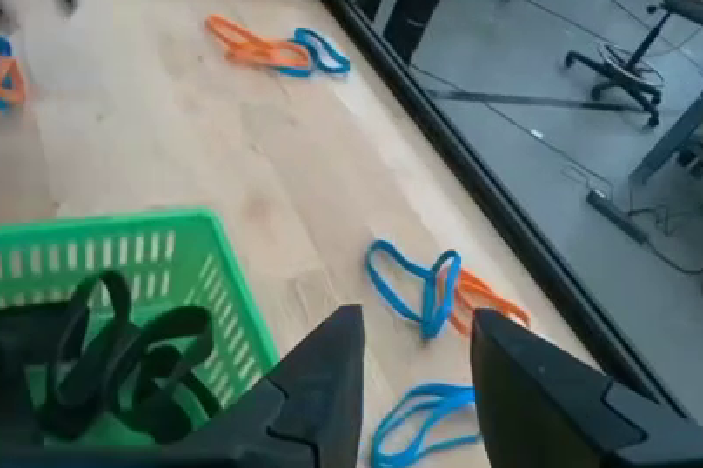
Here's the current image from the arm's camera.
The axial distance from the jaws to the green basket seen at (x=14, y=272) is 4 in.
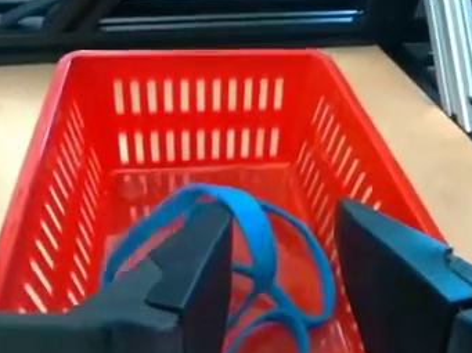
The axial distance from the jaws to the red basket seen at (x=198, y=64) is 4 in.
